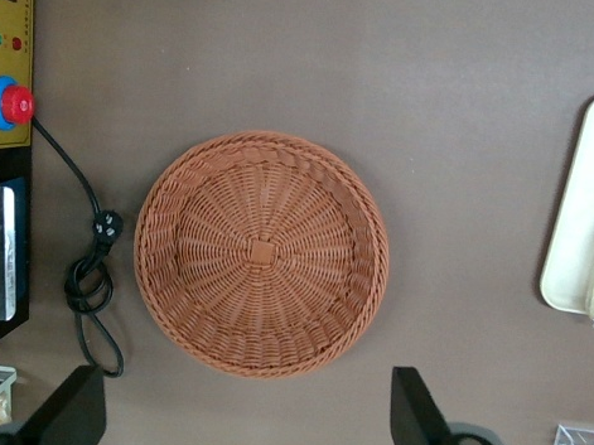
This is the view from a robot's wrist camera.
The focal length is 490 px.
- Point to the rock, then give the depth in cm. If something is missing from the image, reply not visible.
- not visible
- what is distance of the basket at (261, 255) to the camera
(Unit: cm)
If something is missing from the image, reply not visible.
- 60.1 centimeters
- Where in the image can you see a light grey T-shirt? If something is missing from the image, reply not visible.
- not visible
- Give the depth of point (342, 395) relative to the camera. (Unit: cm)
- 65.1 centimeters
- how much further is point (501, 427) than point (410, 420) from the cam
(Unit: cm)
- 52.7 centimeters
